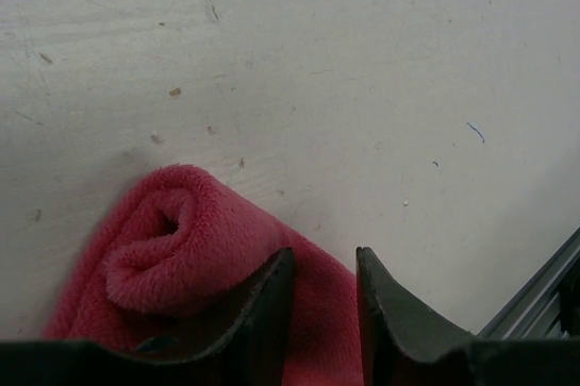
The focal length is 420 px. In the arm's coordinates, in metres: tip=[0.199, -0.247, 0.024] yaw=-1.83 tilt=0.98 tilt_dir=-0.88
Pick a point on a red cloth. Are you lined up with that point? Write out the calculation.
Red cloth: pixel (183, 239)
Going straight down, the gripper lands at: (318, 251)
Error right in the image ≈ -0.051 m
Error up in the image ≈ 0.013 m
Image right, in the arm's axes = (cos(yaw), sin(yaw)) = (cos(-1.83), sin(-1.83)) = (-0.256, -0.967)
Image up, in the arm's axes = (-sin(yaw), cos(yaw)) = (0.967, -0.256)
Move = error right × image right + error up × image up = -0.051 × (-0.256, -0.967) + 0.013 × (0.967, -0.256) = (0.026, 0.046) m
Target = tip + move = (0.199, -0.247) + (0.026, 0.046) = (0.225, -0.201) m
Length of the move = √(0.026² + 0.046²) = 0.053 m
Lined up (within 0.02 m)? 0.053 ≥ 0.02, so no
